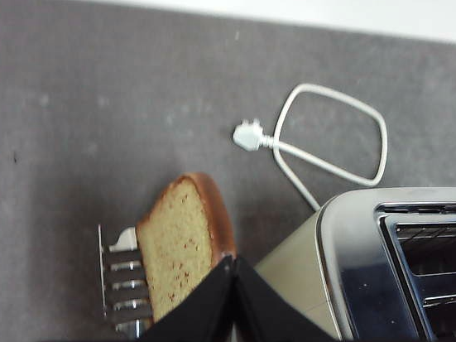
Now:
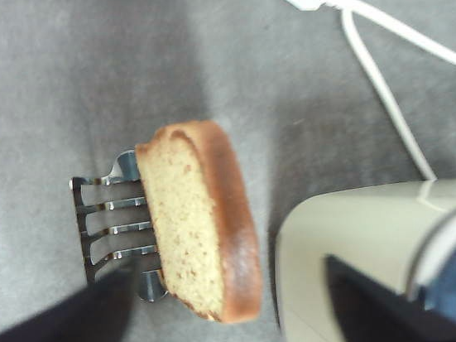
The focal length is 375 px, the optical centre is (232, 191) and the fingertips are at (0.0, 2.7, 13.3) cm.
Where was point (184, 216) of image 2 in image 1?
[181, 236]
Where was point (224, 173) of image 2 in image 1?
[214, 197]
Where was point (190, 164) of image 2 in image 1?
[189, 192]
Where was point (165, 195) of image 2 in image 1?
[163, 237]
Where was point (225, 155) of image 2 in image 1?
[213, 189]
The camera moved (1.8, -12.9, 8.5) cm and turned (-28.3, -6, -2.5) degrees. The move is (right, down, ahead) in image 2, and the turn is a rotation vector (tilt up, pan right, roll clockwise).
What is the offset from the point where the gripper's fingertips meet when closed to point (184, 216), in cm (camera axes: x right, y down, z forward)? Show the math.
In image 1: (181, 236)
Lens distortion: small
Without the rotation = (181, 236) rotated by (28.3, 6, 2.5) degrees = (222, 42)
Disparity in y = 42 - 216 = -174 px
Pixels from centre = 42 - 191 = -149 px
Depth = (focal length * move down - pixels from centre * move ahead) / disparity = (375 * (-12.9) - (-149) * 8.5) / (-174) = (-4837.5 - (-1266.5)) / (-174) = -3571 / (-174) = 20.5 cm
Right of the camera = (x - centre x) * depth / focal length = (184 - 232) * 20.5 / 375 = -2.6 cm
Down from the camera = (y - centre y) * depth / focal length = (216 - 191) * 20.5 / 375 = 1.4 cm
From the fingertips = (right, down, depth) - fingertips = (-2.6, 1.4, 20.5) - (0.0, 2.7, 13.3) = (-2.6, -1.3, 7.2) cm
Between the fingers? no
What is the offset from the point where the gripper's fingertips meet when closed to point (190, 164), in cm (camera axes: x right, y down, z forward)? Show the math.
In image 1: (189, 192)
Lens distortion: small
Without the rotation = (189, 192) rotated by (28.3, 6, 2.5) degrees = (231, -10)
Disparity in y = -10 - 164 = -174 px
Pixels from centre = -10 - 191 = -201 px
Depth = (focal length * move down - pixels from centre * move ahead) / disparity = (375 * (-12.9) - (-201) * 8.5) / (-174) = (-4837.5 - (-1708.5)) / (-174) = -3129 / (-174) = 18.0 cm
Right of the camera = (x - centre x) * depth / focal length = (190 - 232) * 18.0 / 375 = -2.0 cm
Down from the camera = (y - centre y) * depth / focal length = (164 - 191) * 18.0 / 375 = -1.3 cm
From the fingertips = (right, down, depth) - fingertips = (-2.0, -1.3, 18.0) - (0.0, 2.7, 13.3) = (-2.0, -4.0, 4.7) cm
Between the fingers? no
